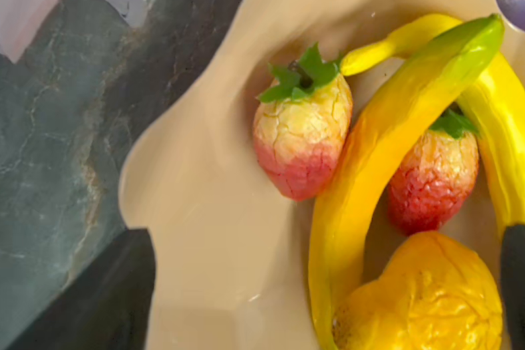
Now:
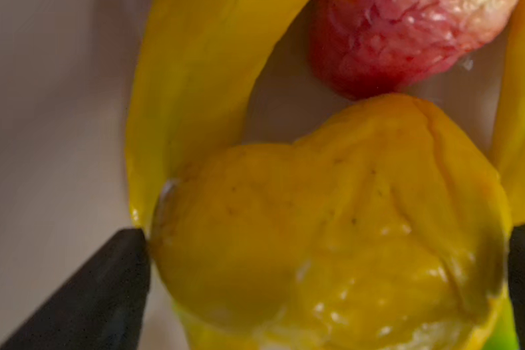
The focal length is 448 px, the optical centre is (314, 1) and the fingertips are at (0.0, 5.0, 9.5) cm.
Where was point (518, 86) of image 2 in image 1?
[497, 210]
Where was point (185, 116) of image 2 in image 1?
[335, 265]
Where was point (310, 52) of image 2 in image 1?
[389, 214]
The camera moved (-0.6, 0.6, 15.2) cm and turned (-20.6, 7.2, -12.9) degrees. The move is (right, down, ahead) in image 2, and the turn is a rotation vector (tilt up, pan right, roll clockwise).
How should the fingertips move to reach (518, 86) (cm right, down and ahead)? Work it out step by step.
Match in image 1: (497, 210)
Lens distortion: small
Corrected for the turn = (497, 210) rotated by (20.6, -7.2, 12.9) degrees = (392, 57)
Parallax in x = 392 - 518 = -126 px
Pixels from centre = 392 - 314 = 78 px
Depth = (focal length * move right - pixels from centre * move ahead) / parallax = (448 * (-0.6) - 78 * 15.2) / (-126) = (-268.8 - 1185.6) / (-126) = -1454.4 / (-126) = 11.5 cm
Right of the camera = (x - centre x) * depth / focal length = (518 - 314) * 11.5 / 448 = 5.2 cm
Down from the camera = (y - centre y) * depth / focal length = (86 - 1) * 11.5 / 448 = 2.2 cm
From the fingertips = (right, down, depth) - fingertips = (5.2, 2.2, 11.5) - (0.0, 5.0, 9.5) = (5.2, -2.8, 2.0) cm
Between the fingers? no
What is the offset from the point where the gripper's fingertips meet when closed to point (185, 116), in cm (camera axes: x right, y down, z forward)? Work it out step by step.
Match in image 1: (335, 265)
Lens distortion: small, but non-square pixels can throw off triangulation
Depth by eye ≈ 10.5 cm
Right of the camera ≈ -3.0 cm
Down from the camera ≈ 2.5 cm
From the fingertips = (right, down, depth) - fingertips = (-3.0, 2.5, 10.5) - (0.0, 5.0, 9.5) = (-3.0, -2.5, 1.0) cm
Between the fingers? no
